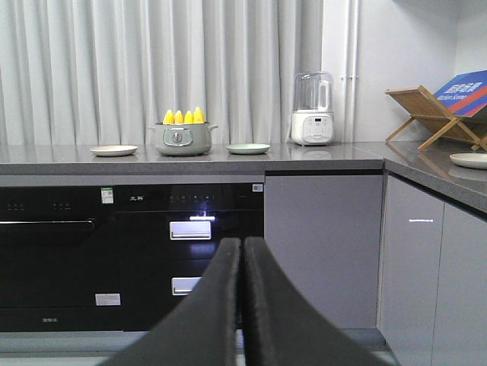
[request] To end up at the cream plate seen at (469, 159), does the white blender seen at (312, 121) have to move farther from the camera or closer to it?
[reply] Closer.
[request] Where the cream plate seen at (469, 159) currently is, that's where the white plate seen at (110, 150) should go; what's the move in the camera's left/right, up/down and forward/back directions? Report lengths in mm.
[reply] 1300mm right / 50mm down / 375mm back.
[request] Moving the white blender seen at (312, 121) horizontally to reach the white plate seen at (110, 150): right or left?
[reply] Left.
